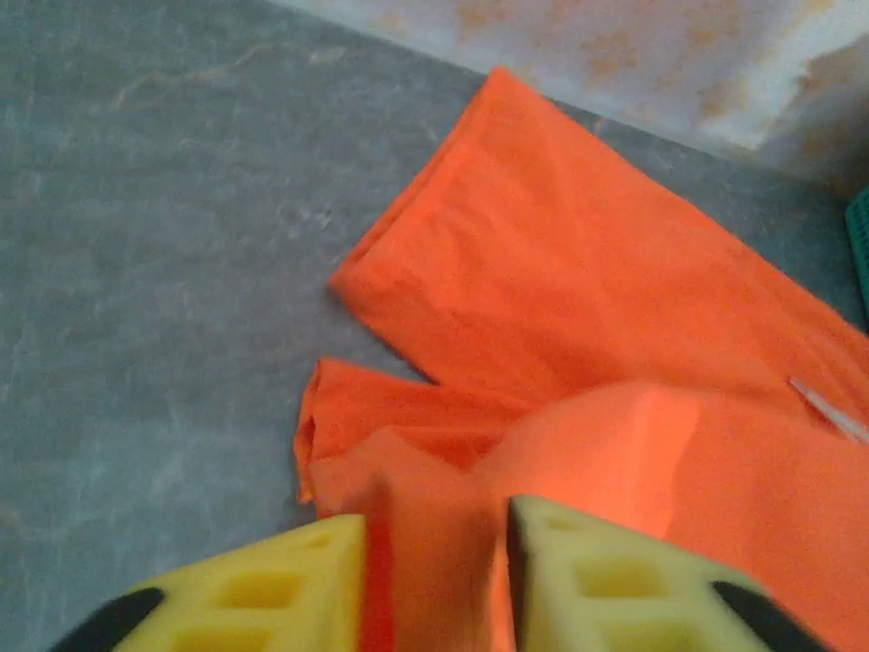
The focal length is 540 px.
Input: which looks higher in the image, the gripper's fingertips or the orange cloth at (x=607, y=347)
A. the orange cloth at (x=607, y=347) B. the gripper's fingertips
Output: A
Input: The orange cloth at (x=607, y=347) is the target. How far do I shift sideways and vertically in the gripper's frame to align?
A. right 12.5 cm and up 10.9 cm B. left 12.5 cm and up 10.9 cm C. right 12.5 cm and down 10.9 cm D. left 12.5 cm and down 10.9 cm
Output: C
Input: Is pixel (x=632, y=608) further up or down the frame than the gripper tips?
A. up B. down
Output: B
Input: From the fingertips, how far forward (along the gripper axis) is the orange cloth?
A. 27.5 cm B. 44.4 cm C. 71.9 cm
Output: A
